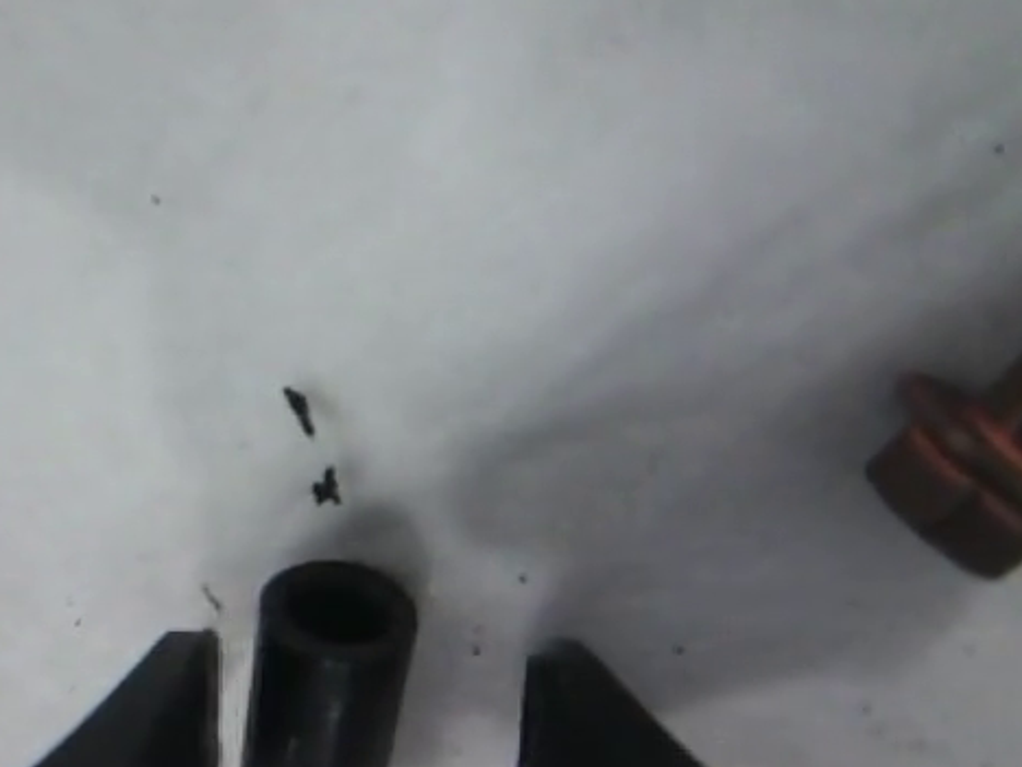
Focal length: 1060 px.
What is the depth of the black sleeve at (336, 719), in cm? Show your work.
Actual span ≈ 1.7 cm
Edge pixels: (248, 709), (395, 727)
Span in the image = sqrt((395 - 248)^2 + (727 - 709)^2) = 148 px
Depth = focal length * actual span / span in the image = 1060 * 1.7 / 148 = 12.2 cm
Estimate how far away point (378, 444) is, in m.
0.12
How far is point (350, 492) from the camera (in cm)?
11.9
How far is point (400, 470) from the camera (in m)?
0.12
